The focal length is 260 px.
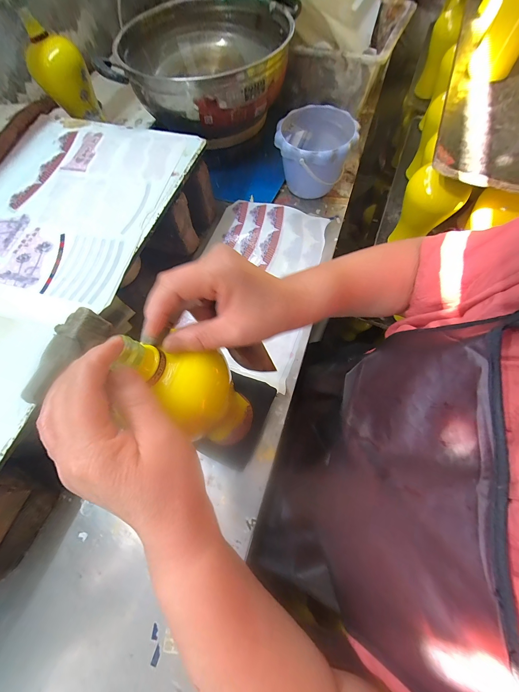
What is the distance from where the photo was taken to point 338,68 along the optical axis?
595 millimetres

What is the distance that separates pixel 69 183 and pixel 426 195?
642 millimetres

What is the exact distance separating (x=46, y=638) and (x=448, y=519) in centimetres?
49.0

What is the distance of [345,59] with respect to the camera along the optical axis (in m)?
0.585

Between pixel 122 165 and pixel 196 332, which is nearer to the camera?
pixel 196 332

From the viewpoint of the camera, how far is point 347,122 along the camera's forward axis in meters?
0.527

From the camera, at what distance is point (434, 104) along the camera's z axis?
596 mm

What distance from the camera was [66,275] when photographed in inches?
14.78

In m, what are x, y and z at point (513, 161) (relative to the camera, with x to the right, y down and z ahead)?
(0.383, -0.278, 0.393)

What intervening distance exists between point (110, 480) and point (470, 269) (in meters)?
0.327

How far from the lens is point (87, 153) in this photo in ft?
1.569

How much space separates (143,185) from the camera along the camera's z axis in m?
0.433

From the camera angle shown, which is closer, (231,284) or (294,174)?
(231,284)

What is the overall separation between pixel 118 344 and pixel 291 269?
1.351 feet

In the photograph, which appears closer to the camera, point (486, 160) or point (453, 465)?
point (453, 465)

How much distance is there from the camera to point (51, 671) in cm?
31.5

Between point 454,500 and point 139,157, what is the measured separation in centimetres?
62.2

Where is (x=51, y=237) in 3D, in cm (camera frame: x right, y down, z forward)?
(-32.4, -16.9, 40.6)

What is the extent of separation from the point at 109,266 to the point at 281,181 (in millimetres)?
425

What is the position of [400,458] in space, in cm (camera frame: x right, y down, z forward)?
(11.2, 9.0, 20.8)

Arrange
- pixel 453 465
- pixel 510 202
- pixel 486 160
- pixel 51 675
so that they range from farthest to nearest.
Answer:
pixel 510 202 > pixel 486 160 > pixel 51 675 > pixel 453 465

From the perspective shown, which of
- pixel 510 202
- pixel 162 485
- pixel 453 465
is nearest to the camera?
pixel 162 485

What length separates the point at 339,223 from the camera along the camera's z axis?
563mm
